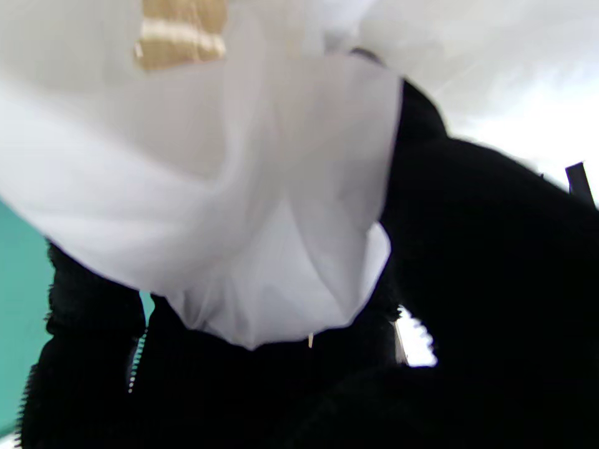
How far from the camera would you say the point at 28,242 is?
162 mm

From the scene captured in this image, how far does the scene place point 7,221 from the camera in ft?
0.512

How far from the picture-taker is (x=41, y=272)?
16.4 cm

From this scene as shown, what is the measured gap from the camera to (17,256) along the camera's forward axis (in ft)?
0.514
